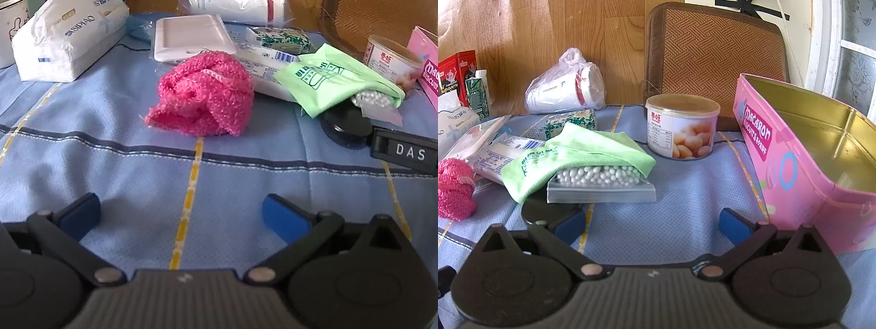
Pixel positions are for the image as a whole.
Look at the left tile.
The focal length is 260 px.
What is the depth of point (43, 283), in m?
0.051
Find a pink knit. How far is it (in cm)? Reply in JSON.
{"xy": [206, 95], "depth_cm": 16.4}
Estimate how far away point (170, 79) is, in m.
0.176
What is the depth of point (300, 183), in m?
0.163
